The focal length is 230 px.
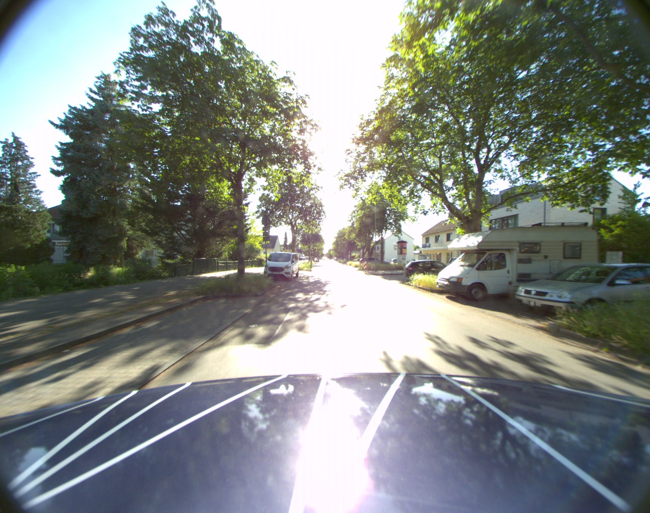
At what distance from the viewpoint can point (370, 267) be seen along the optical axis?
94.6ft

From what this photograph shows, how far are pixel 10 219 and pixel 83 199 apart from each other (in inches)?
344

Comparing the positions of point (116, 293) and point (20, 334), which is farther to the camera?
point (116, 293)

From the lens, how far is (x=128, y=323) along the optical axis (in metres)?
5.28

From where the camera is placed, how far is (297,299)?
929 centimetres

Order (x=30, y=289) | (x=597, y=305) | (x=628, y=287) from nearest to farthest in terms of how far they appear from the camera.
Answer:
(x=597, y=305) < (x=628, y=287) < (x=30, y=289)

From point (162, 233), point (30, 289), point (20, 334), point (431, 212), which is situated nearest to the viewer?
point (20, 334)

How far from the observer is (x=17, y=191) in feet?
63.6

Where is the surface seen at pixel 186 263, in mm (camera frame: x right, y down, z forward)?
(-10384, 333, 16980)

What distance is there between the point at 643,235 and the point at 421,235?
30.2m

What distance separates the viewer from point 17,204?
720 inches

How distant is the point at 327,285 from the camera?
13.1 meters

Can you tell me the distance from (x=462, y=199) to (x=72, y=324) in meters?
16.1

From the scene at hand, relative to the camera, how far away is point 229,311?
7316 mm

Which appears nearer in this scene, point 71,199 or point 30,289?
point 30,289

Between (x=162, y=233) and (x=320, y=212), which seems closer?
(x=162, y=233)

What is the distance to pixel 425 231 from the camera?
46480mm

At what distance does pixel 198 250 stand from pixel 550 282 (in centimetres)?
2047

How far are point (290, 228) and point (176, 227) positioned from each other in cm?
1644

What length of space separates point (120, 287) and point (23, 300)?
3.16 m

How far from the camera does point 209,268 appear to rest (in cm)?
1834

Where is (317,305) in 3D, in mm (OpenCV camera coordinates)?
(-303, 1646, 8100)

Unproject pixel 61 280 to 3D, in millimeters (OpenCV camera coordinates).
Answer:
(-9644, 785, 8323)
